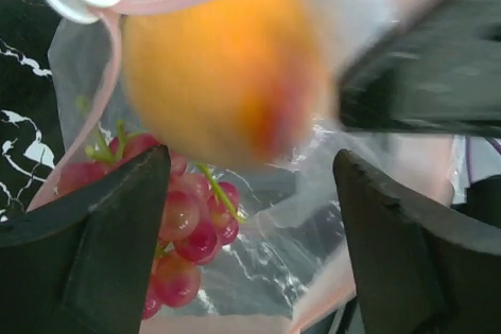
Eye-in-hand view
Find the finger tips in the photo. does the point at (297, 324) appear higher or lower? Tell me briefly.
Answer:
In the photo, the point at (297, 324) appears lower than the finger tips.
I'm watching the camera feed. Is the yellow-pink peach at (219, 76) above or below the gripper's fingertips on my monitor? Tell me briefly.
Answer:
The yellow-pink peach at (219, 76) appears above the gripper's fingertips in the picture.
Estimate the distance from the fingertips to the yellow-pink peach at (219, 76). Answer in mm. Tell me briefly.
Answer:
Looks like 36 millimetres.
